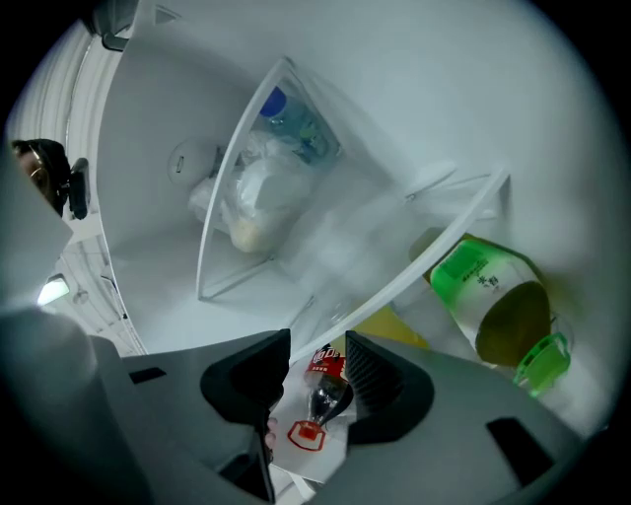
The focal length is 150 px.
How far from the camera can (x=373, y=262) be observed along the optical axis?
1.238 ft

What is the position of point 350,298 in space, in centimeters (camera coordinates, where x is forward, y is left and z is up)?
(43.0, -10.6, -13.5)

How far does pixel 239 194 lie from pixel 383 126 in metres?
0.22

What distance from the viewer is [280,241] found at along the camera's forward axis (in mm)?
458

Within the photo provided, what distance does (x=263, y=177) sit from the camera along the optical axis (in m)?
0.20

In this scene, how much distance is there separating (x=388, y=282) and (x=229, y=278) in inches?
16.38

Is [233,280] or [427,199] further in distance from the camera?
[233,280]

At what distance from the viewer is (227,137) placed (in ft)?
0.87

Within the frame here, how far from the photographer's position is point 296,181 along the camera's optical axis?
28.4 cm

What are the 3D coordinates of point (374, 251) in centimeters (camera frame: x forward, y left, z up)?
(36.8, -15.3, 0.7)

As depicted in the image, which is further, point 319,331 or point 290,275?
point 290,275

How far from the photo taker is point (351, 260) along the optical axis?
402 millimetres

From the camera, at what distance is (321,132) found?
0.22 meters

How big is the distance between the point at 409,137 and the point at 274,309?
16.52 inches

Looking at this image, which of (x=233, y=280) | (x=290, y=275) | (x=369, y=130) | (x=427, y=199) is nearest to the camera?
(x=369, y=130)

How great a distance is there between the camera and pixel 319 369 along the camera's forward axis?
231 mm

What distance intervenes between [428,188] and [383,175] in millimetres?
159

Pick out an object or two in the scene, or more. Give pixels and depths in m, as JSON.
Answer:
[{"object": "cola bottle", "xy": [324, 382], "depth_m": 0.213}]
